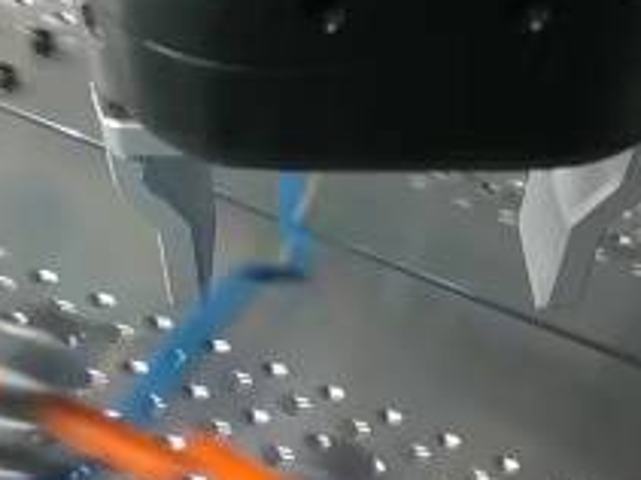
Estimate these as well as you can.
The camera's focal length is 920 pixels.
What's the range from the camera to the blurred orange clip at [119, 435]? Roughly 0.260 meters.
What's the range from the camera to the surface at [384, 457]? Roughly 0.282 meters.
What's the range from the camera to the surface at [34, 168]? Roughly 0.326 meters.
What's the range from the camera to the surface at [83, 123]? Roughly 0.351 meters.
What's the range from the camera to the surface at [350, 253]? Roughly 0.344 meters.
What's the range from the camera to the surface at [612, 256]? Roughly 0.392 meters.
